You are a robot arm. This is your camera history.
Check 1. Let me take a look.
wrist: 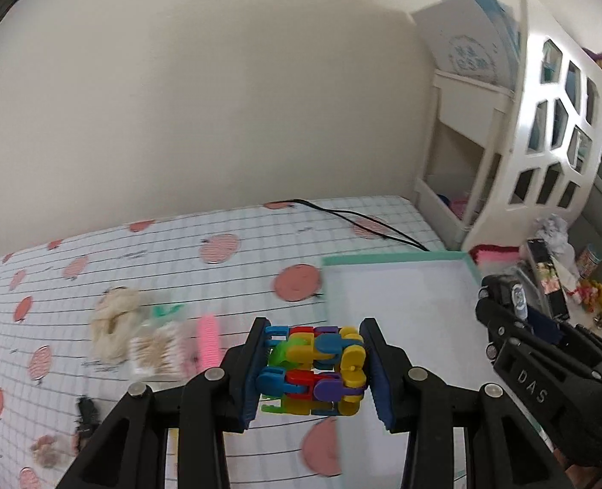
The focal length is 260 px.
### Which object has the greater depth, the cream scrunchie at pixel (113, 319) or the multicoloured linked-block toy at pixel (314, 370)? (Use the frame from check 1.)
The cream scrunchie.

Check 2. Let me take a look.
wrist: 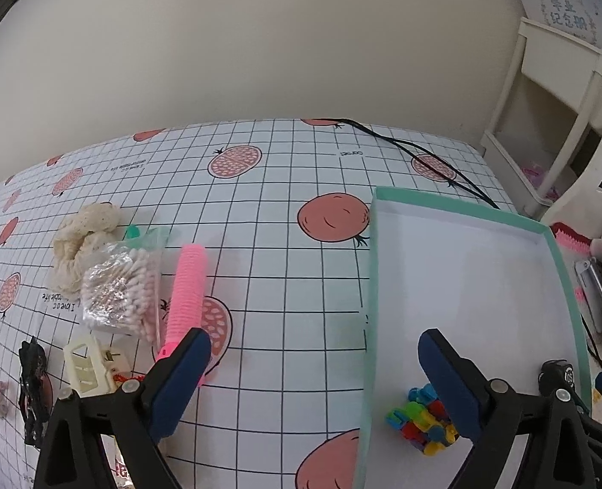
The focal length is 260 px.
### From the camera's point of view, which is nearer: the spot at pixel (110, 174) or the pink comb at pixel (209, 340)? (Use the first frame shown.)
The pink comb at pixel (209, 340).

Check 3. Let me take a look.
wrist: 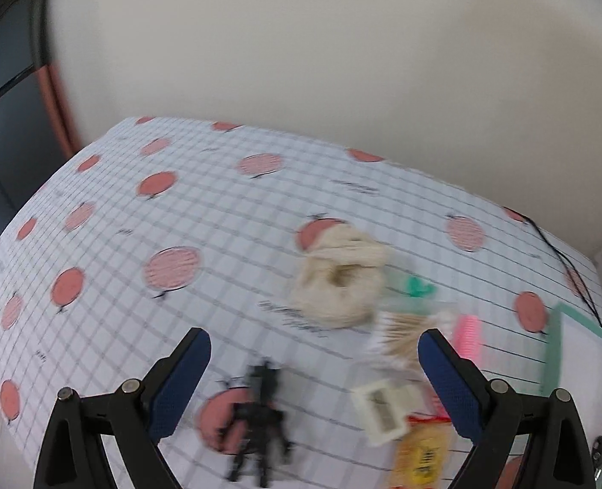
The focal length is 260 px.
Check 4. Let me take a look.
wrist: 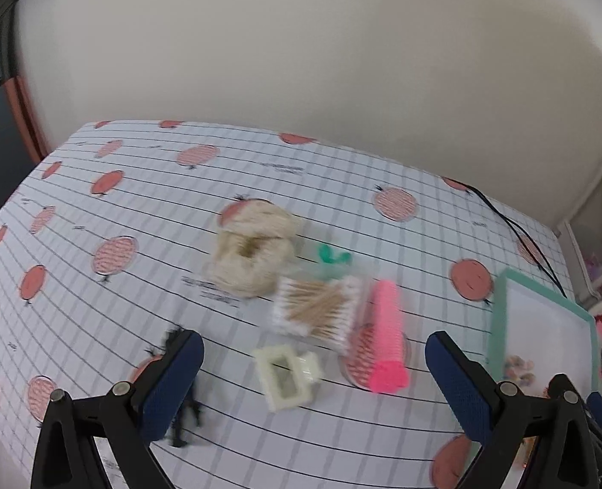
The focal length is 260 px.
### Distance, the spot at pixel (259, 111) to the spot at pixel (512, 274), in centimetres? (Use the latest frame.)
About 54 cm.

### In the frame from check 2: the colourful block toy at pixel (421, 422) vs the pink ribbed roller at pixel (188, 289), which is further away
The pink ribbed roller.

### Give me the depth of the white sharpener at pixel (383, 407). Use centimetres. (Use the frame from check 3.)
About 16 cm.

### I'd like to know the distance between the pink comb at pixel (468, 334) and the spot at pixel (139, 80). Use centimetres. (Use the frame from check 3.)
About 97 cm.

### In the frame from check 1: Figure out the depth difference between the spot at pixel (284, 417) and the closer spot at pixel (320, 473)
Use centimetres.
About 5 cm.

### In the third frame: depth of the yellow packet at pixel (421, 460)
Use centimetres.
About 13 cm.

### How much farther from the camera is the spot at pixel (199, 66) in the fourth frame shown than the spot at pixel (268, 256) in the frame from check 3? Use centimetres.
17 cm.

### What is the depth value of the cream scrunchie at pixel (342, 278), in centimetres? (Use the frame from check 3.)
About 24 cm.

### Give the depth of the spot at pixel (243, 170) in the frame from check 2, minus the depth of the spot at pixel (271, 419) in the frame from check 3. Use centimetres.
13 cm.

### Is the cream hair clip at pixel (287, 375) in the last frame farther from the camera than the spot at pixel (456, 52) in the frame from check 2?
Nope.

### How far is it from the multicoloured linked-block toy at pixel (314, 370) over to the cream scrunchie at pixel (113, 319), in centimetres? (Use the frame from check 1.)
About 31 cm.

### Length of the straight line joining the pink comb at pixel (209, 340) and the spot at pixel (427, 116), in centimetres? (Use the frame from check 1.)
About 60 cm.

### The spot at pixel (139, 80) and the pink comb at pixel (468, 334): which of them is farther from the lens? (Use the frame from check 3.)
The spot at pixel (139, 80).

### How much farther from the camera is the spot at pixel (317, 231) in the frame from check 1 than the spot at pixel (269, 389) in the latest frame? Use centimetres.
27 cm.

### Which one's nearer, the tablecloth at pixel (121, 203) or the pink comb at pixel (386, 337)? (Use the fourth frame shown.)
The pink comb.

